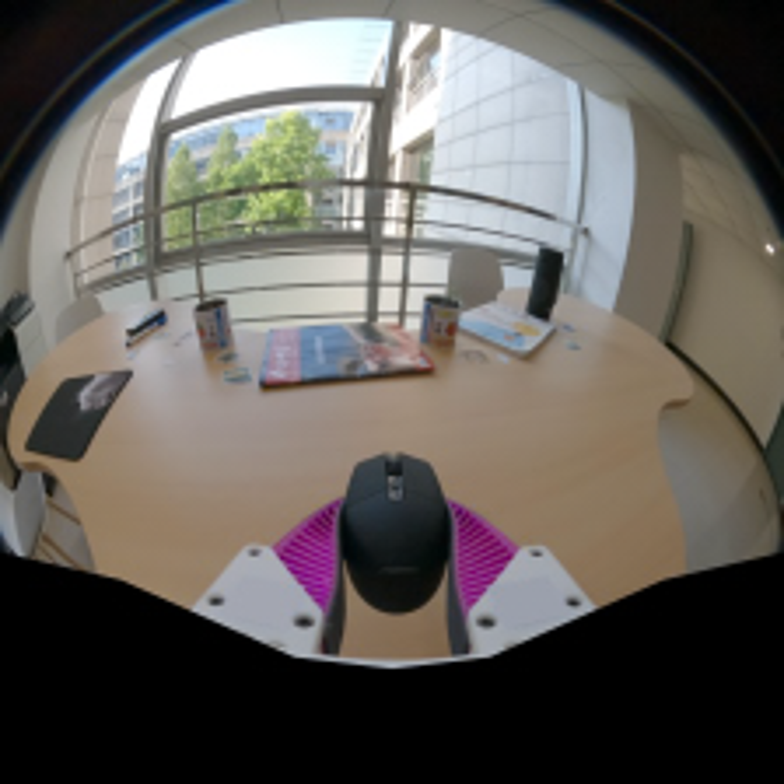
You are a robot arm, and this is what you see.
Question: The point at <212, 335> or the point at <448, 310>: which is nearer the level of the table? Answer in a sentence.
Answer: It's the point at <212, 335>.

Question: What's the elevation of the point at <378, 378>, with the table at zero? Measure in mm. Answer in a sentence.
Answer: It's 0 millimeters up.

